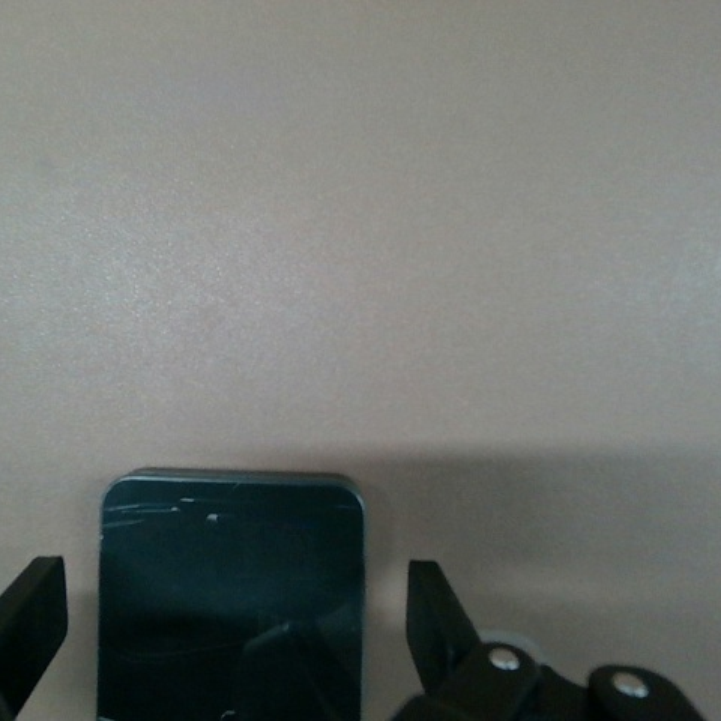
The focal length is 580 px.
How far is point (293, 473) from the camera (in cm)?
16.8
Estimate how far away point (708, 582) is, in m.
0.162
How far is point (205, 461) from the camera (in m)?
0.174
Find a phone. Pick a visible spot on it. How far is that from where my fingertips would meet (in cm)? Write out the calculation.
Where the fingertips would meet: pixel (241, 574), depth: about 16.4 cm
Phone: pixel (232, 570), depth: about 15.9 cm
Ahead = object depth - fingertip depth = 15.9 - 16.4 = -0.5 cm
Right of the fingertips: about -0.2 cm
Down from the fingertips: about -0.3 cm
Straight-line distance = sqrt(ahead^2 + right^2 + down^2) = sqrt((-0.5)^2 + (-0.2)^2 + (-0.3)^2) = 0.6 cm
